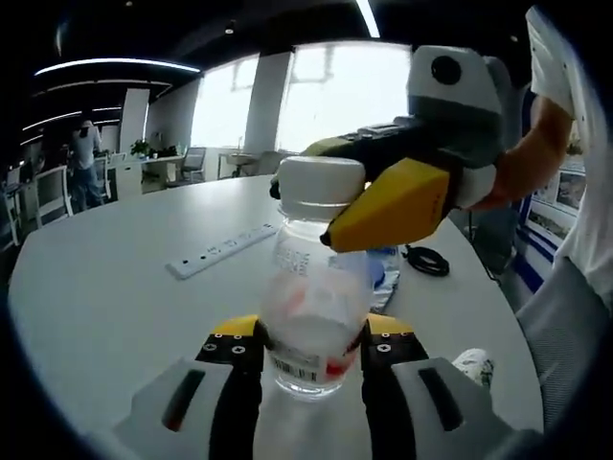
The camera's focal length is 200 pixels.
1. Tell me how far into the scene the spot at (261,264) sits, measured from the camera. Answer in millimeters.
326 millimeters
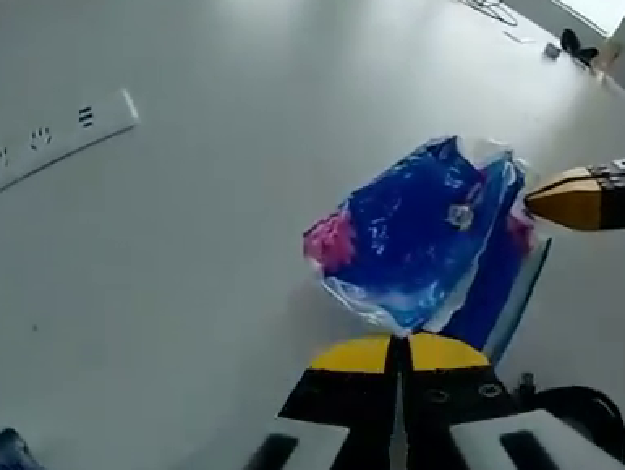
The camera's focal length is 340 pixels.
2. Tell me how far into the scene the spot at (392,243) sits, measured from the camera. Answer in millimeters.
140 millimeters
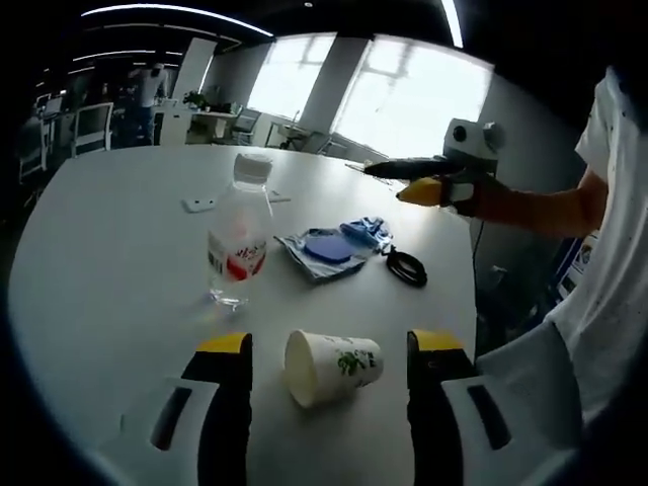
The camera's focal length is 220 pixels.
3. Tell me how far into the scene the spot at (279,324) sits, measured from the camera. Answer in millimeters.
238 millimeters
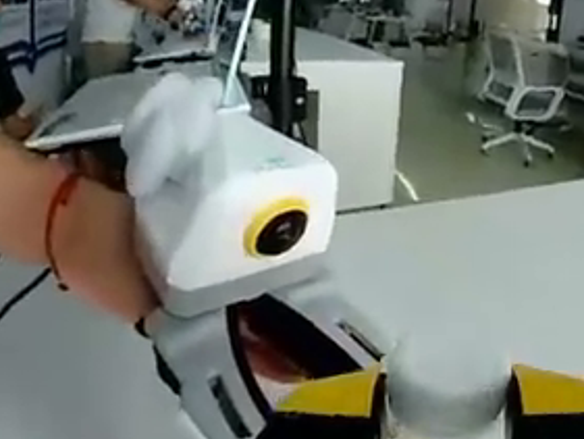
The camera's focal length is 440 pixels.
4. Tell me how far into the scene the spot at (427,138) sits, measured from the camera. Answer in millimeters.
3312 millimeters
